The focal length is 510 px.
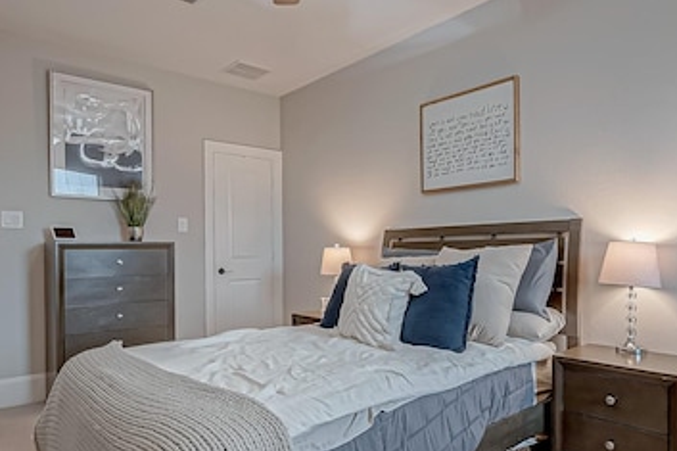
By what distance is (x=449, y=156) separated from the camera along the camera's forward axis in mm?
3504

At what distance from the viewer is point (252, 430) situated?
4.53 ft

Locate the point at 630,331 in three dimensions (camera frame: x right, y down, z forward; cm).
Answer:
(149, 54, 244)

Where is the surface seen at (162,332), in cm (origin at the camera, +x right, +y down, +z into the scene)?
(-135, 85, 407)

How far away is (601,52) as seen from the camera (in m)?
2.69

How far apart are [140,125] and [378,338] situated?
3.09m

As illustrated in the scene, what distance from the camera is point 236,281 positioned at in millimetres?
4907

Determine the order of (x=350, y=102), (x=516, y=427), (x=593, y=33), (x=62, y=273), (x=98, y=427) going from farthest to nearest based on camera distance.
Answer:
(x=350, y=102) → (x=62, y=273) → (x=593, y=33) → (x=516, y=427) → (x=98, y=427)

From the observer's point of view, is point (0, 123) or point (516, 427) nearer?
point (516, 427)

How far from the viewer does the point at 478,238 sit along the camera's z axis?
10.6 feet

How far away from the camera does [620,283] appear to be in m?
2.27

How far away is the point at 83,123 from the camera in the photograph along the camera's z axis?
421cm

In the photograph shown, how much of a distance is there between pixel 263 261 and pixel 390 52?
7.60 ft

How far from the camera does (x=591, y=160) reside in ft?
8.94

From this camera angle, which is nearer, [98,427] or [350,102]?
[98,427]

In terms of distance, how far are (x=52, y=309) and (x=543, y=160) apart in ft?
11.4

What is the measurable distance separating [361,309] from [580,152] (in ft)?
5.01

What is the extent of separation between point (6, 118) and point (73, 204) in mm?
725

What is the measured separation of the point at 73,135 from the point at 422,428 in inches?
141

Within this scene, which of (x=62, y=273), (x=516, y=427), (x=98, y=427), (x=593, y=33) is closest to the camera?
(x=98, y=427)

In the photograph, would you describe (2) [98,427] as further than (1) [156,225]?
No

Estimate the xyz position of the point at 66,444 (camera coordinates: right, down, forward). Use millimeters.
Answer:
(-1036, 850, 2023)

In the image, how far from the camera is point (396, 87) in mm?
3973
